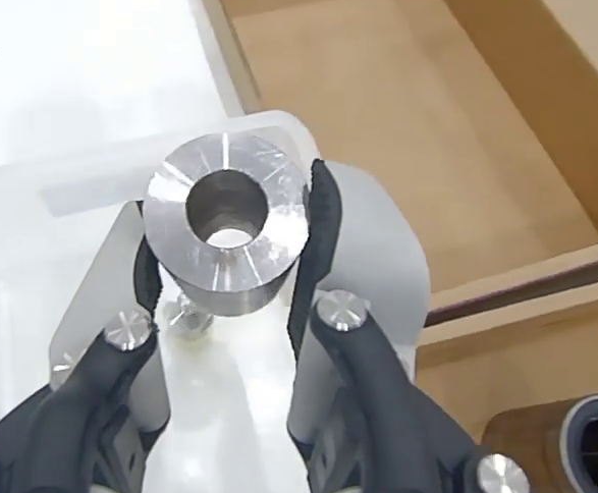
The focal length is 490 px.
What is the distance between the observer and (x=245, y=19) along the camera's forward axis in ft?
1.246

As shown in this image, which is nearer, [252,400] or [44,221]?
[44,221]

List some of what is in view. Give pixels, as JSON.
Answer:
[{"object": "silver ring", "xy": [221, 282]}]

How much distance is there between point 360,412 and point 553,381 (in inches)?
10.46

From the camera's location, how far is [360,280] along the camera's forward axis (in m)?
0.099

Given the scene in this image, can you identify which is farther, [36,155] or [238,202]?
[36,155]

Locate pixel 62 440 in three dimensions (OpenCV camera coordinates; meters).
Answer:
(-0.034, 0.028, 0.068)

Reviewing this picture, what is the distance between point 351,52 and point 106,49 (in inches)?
7.64

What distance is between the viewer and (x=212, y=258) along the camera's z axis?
0.107 m

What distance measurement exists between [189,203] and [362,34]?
330 millimetres

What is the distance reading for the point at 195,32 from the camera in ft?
1.228

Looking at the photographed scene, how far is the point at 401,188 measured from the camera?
1.105ft

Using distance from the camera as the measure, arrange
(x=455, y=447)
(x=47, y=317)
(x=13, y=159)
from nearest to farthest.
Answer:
(x=455, y=447) → (x=47, y=317) → (x=13, y=159)

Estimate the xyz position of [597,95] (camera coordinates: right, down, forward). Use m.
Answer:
(0.190, -0.097, 0.314)

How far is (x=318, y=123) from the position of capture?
349mm

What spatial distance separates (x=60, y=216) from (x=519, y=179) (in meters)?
0.301

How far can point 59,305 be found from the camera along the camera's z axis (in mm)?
278

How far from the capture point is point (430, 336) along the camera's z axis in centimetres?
23.3
